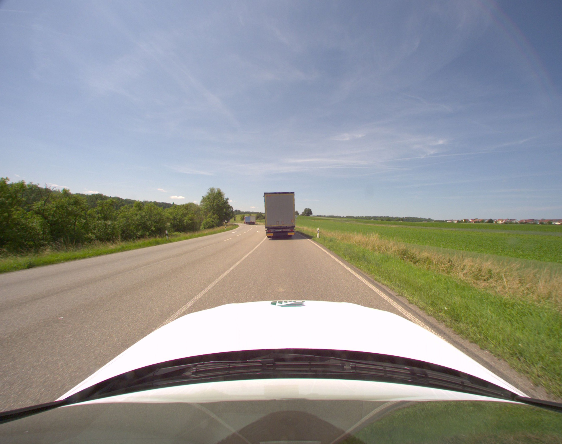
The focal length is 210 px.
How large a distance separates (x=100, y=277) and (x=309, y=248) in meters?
8.79

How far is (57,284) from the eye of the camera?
547 centimetres

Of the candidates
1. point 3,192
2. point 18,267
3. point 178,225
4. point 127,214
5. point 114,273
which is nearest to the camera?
point 114,273

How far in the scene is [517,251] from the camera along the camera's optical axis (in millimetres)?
20397

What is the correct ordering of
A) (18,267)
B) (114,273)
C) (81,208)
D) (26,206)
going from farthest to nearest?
(81,208) > (26,206) > (18,267) > (114,273)

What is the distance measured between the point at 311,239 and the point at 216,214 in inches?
2509

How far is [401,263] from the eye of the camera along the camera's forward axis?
7.30m

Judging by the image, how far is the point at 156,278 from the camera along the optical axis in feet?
19.1

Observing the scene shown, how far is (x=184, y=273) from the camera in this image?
6515 millimetres

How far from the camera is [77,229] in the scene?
17292 mm

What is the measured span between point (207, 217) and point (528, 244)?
65.9 meters

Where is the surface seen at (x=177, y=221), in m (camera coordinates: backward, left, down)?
(-37.64, 19.15, 0.14)

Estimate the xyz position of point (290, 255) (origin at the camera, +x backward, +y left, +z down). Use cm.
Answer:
(-934, -23, 154)

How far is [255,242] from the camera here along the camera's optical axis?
16.1 metres

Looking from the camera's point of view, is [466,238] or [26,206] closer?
[26,206]

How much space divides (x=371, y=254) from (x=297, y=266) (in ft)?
11.5

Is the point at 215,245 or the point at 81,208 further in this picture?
the point at 81,208

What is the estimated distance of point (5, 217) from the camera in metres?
14.2

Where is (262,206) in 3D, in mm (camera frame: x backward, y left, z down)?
(-17094, 1807, -1143)

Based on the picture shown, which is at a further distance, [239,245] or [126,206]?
[126,206]

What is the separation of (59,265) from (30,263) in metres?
0.94

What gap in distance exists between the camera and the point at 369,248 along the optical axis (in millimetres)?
10588

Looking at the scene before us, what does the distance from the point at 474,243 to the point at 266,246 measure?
32.0 meters
